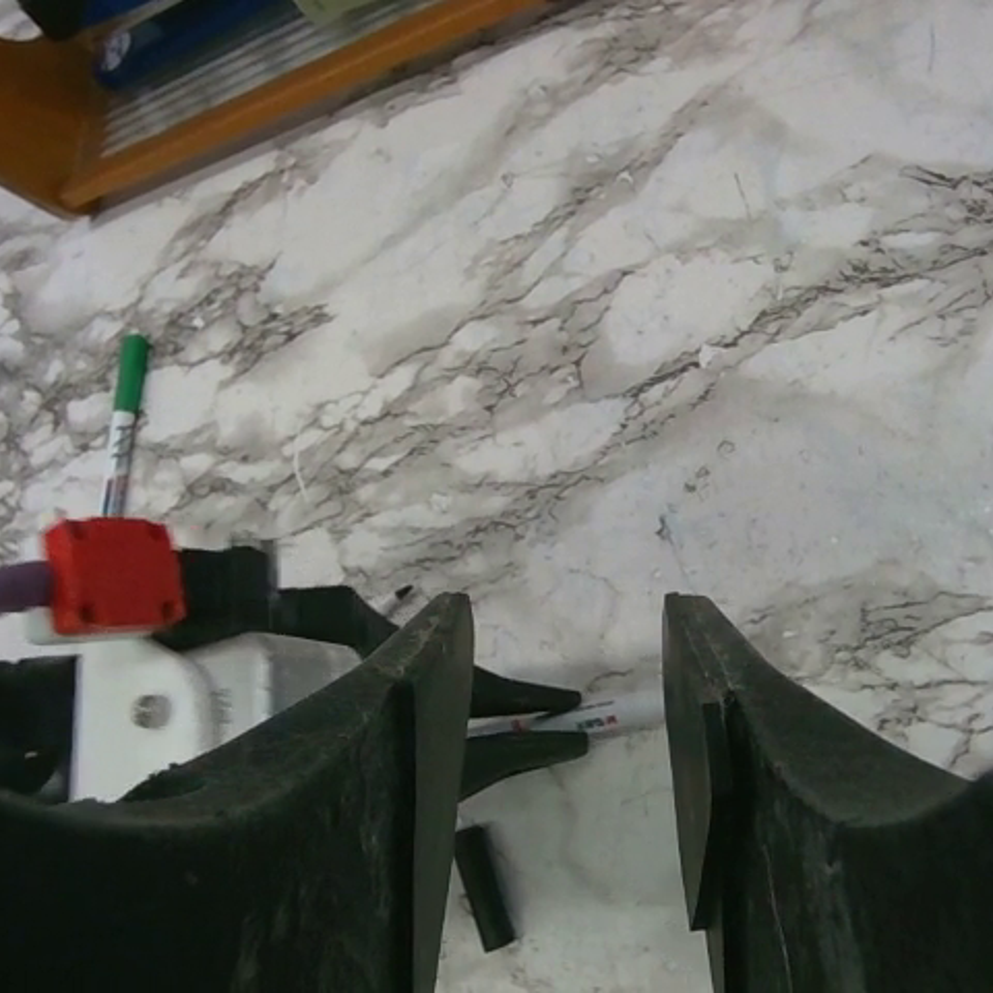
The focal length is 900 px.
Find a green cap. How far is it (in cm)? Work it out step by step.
Pixel: (131, 363)
Edge pixels: (127, 410), (136, 336)
Apparent size = sqrt((136 - 127)^2 + (410 - 336)^2) = 75 px
Physical size ≈ 3.9 cm
Depth = focal length * physical size / apparent size = 900 * 3.9 / 75 = 46.8 cm
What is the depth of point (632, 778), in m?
0.30
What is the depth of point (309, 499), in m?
0.39
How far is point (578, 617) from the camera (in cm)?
32.6
